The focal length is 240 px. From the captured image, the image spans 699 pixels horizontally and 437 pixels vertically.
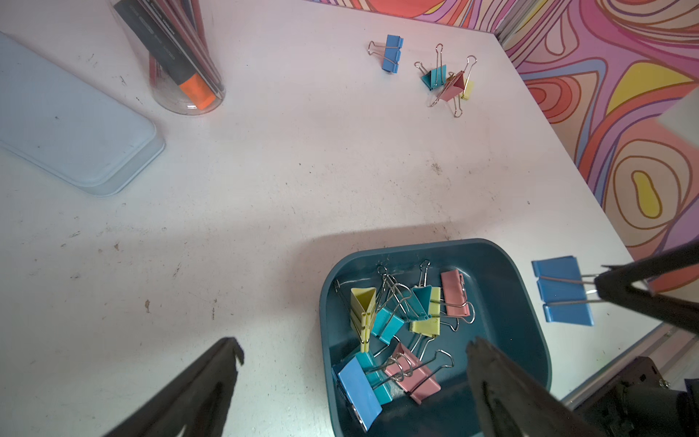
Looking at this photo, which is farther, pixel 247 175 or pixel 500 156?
pixel 500 156

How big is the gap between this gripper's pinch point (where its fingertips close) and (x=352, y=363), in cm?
15.8

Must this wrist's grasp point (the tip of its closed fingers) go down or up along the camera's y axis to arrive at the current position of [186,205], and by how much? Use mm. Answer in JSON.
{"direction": "up", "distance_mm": 60}

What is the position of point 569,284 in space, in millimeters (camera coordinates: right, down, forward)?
(191, 57, 213)

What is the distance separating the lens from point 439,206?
0.38m

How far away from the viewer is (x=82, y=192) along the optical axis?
243mm

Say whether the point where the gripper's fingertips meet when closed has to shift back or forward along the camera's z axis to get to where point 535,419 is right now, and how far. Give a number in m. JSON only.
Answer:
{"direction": "back", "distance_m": 0.034}

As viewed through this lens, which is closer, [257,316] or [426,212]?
[257,316]

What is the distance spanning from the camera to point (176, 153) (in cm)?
28.6

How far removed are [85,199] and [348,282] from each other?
279 millimetres

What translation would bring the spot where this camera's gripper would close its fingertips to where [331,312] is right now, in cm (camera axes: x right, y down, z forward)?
(-2.1, 5.0, 17.5)

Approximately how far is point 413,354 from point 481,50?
2.260ft

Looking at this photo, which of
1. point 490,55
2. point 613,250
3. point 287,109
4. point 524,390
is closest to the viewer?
point 524,390

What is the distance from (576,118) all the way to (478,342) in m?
0.75

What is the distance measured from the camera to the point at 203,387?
3.01 inches

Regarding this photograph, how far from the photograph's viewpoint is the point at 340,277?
0.874 feet

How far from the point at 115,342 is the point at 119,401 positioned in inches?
1.71

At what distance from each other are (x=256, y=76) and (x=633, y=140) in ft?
2.45

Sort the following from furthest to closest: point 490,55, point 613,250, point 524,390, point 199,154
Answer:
1. point 490,55
2. point 613,250
3. point 199,154
4. point 524,390

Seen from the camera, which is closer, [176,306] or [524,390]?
[524,390]

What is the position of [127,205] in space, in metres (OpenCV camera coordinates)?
(-0.230, -0.009, 0.251)

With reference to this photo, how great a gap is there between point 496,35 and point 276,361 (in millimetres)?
925

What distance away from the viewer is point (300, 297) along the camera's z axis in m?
0.27

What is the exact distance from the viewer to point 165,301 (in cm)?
23.1

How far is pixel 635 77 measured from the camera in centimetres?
49.3

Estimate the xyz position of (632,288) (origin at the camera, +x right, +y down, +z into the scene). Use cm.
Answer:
(19.7, 4.8, 17.0)

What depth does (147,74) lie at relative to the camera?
0.31m
